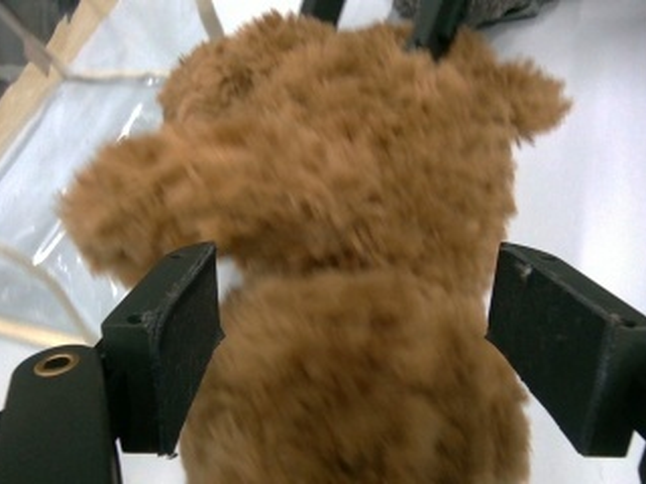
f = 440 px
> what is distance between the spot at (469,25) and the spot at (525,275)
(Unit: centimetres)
Roughly 31.7 cm in a straight line.
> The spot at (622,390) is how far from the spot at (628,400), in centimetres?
approx 0.2 cm
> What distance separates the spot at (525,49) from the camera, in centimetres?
I'd say 33.1 cm.
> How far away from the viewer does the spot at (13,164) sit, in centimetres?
Roughly 37.8 cm from the viewpoint.
